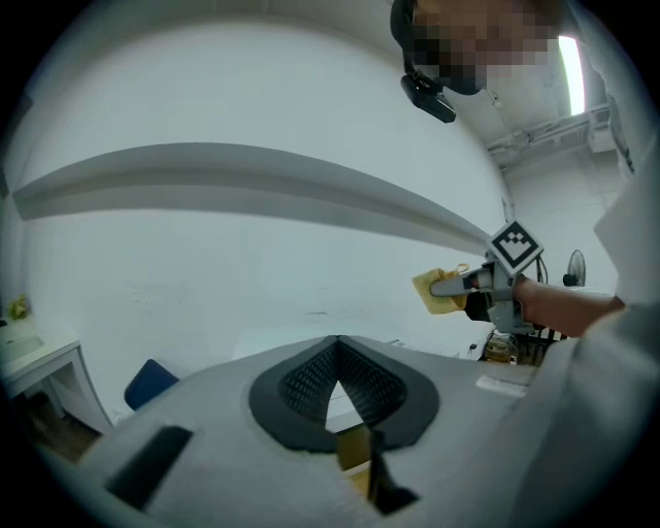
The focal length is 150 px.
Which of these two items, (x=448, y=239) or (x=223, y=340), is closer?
(x=223, y=340)

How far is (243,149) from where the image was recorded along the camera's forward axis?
366mm

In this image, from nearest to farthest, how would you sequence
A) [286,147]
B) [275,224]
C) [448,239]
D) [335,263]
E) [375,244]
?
[286,147] < [275,224] < [335,263] < [375,244] < [448,239]

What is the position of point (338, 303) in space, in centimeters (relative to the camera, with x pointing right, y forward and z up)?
(2.7, 60.8, -16.2)

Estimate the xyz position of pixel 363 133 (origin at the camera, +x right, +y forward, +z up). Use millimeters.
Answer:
(124, 504, 513)

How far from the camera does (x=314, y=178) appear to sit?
1.818 ft

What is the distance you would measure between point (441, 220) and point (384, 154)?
626 mm

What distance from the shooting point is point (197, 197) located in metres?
0.42

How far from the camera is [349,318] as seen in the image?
62.3 cm

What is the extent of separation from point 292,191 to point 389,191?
40.5 centimetres

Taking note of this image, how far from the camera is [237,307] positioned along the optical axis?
0.47 metres

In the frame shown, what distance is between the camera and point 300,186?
1.865ft

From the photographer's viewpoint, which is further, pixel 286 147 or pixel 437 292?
pixel 286 147

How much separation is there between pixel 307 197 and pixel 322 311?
45.0 centimetres

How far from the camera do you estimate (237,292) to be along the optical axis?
47.2 centimetres

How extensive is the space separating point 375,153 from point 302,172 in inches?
11.63

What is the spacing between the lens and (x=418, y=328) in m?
0.79
